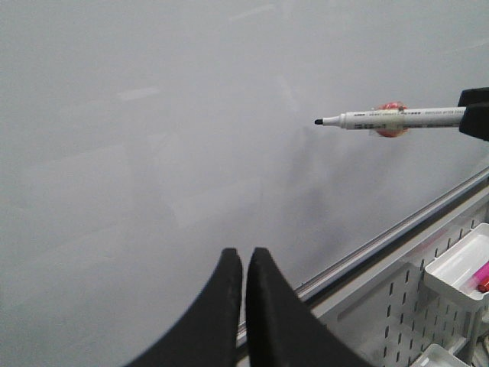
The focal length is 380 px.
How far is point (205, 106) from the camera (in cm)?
26.2
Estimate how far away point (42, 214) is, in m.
0.218
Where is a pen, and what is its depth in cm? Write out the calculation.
Position in the image: (399, 118)
Edges: (390, 109), (390, 129)
Span in pixels = 129 − 109 = 20 px
Physical span ≈ 1.5 cm
Depth = focal length × physical span ÷ span in pixels = 380 × 1.5 ÷ 20 = 28.5 cm
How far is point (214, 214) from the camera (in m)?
0.295
